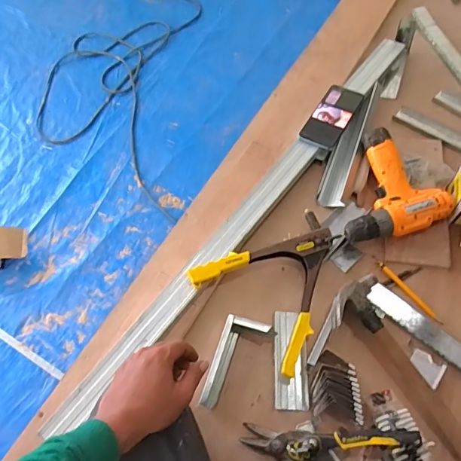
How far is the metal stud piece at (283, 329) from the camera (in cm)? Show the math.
Edges: (290, 312), (291, 411)
Actual span across the line of sight ≈ 15.7 cm
Span in pixels = sqrt((291 - 290)^2 + (411 - 312)^2) = 99 px
Focal length ≈ 440 px
Distance from the camera = focal length * actual span / span in pixels = 440 * 15.7 / 99 = 69.8 cm
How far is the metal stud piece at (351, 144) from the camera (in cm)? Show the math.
Edges: (376, 82), (332, 207)
Actual span across the line of sight ≈ 26.2 cm
Span in pixels = sqrt((376 - 332)^2 + (207 - 82)^2) = 133 px
Distance from the camera = focal length * actual span / span in pixels = 440 * 26.2 / 133 = 86.7 cm
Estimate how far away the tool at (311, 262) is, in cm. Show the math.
Edges: (187, 269), (293, 376)
Actual span across the line of sight ≈ 25.1 cm
Span in pixels = sqrt((293 - 187)^2 + (376 - 269)^2) = 151 px
Distance from the camera = focal length * actual span / span in pixels = 440 * 25.1 / 151 = 73.1 cm
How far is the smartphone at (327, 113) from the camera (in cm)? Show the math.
Edges: (348, 89), (315, 143)
Actual span across the line of sight ≈ 12.7 cm
Span in pixels = sqrt((348 - 315)^2 + (143 - 89)^2) = 63 px
Distance from the camera = focal length * actual span / span in pixels = 440 * 12.7 / 63 = 88.7 cm
